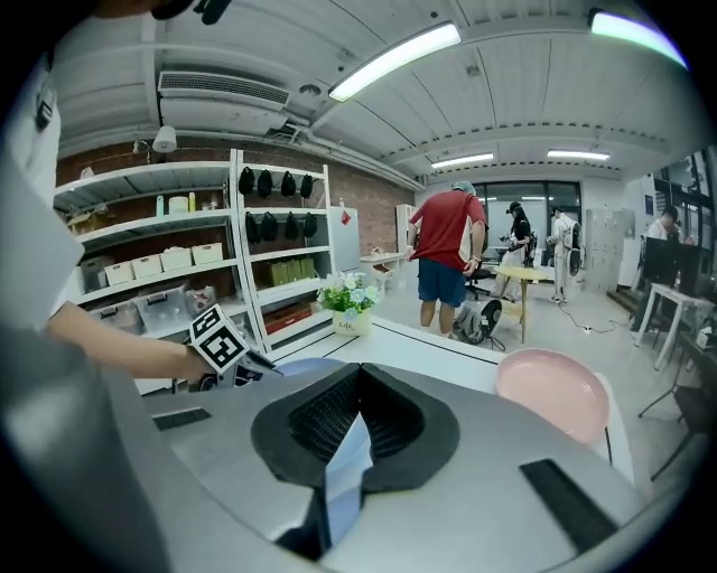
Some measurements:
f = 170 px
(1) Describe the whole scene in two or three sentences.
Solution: A gripper is working at a white table in a large, bright room with a brick wall and white storage shelves. A pot of flowers and some dishes are on the table, and an arm reaches in from the left with a black-and-white marker near the hand. Several people are standing further back among tables and bags.
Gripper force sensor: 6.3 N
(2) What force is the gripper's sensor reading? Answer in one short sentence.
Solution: The gripper force sensor reads 6.3 N.
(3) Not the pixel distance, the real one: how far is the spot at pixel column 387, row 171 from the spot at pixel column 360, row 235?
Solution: about 5.1 ft
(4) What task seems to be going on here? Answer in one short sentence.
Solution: Someone seems to be handling tableware at a table with hand-held grippers.
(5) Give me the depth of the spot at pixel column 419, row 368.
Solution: about 1.1 ft
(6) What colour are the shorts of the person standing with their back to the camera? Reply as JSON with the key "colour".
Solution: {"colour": "blue"}
